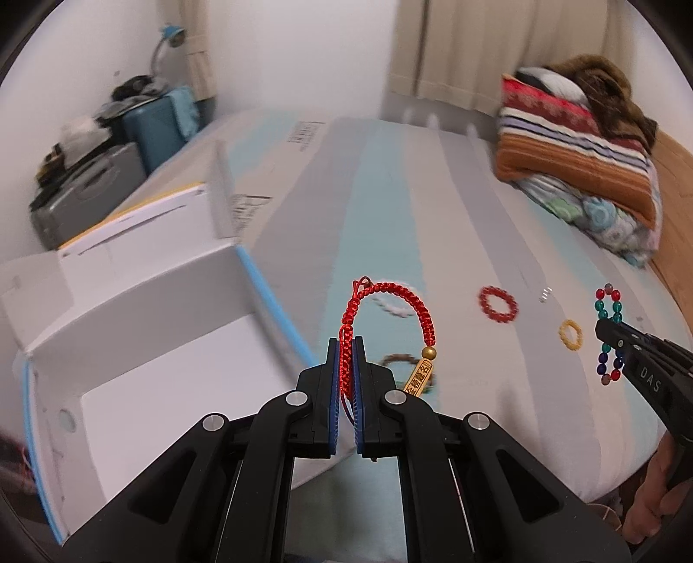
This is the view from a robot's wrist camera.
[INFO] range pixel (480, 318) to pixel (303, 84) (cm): 115.9
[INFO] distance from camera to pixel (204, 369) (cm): 28.8
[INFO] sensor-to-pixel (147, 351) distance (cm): 27.0
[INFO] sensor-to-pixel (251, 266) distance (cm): 25.0
